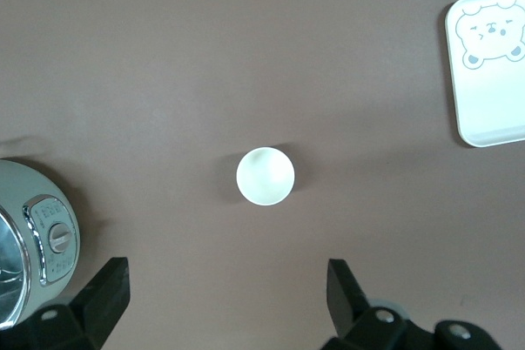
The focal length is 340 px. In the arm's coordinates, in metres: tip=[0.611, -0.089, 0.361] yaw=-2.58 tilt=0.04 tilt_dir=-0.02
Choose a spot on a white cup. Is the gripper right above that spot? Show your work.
White cup: pixel (265, 171)
Where the gripper would land: (250, 178)
Gap right in the image ≈ 0.021 m
Gap up in the image ≈ 0.008 m
Image right, in the arm's axes = (cos(yaw), sin(yaw)) = (cos(-2.58), sin(-2.58)) = (-0.846, -0.533)
Image up, in the arm's axes = (-sin(yaw), cos(yaw)) = (0.533, -0.846)
Move = gap right × image right + gap up × image up = 0.021 × (-0.846, -0.533) + 0.008 × (0.533, -0.846) = (-0.014, -0.018) m
Goal = tip + move = (0.611, -0.089) + (-0.014, -0.018) = (0.597, -0.107) m
Length of the move = √((-0.014)² + (-0.018)²) = 0.023 m
Lined up (within 0.02 m)? 0.023 ≥ 0.02, so no
